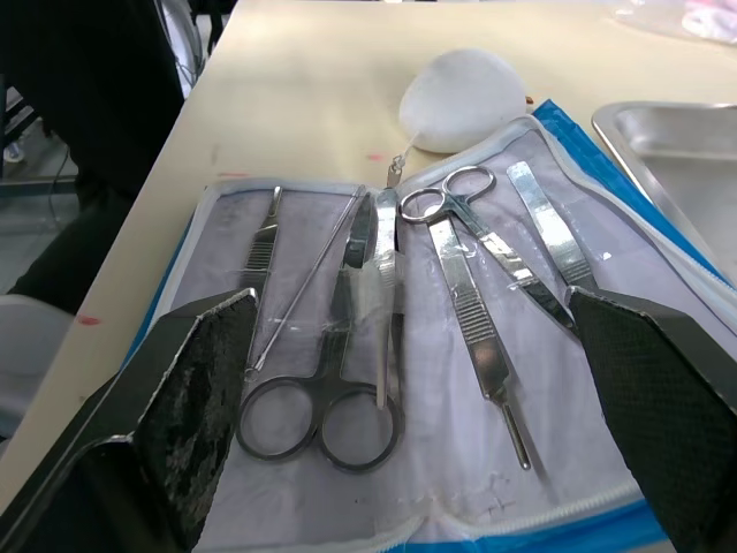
- the point at (x=677, y=353) z distance from camera (cm): 6
- range to the point at (x=451, y=129) (cm): 26
- farthest of the point at (x=410, y=462) and the point at (x=506, y=244): point at (x=506, y=244)
- estimated 3D distance, the point at (x=410, y=462) to the point at (x=253, y=446) (cm): 4
- farther from viewpoint the point at (x=253, y=446) vs the point at (x=104, y=283): point at (x=104, y=283)
- 3D dist the point at (x=451, y=129) to the point at (x=104, y=283) (cm): 20
- distance camera to the point at (x=332, y=361) (cm): 14
